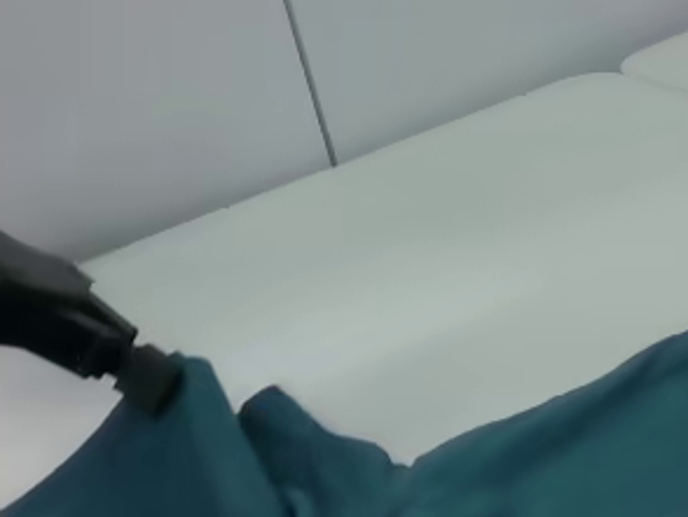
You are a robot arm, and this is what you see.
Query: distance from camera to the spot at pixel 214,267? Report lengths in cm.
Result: 73.8 cm
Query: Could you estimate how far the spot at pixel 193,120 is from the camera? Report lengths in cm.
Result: 81.2 cm
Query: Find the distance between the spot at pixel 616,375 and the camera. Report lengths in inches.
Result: 19.7 in
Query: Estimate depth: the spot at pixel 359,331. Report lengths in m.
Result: 0.616 m
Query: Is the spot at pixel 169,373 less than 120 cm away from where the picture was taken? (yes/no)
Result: yes
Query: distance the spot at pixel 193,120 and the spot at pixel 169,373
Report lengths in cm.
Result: 30.8 cm
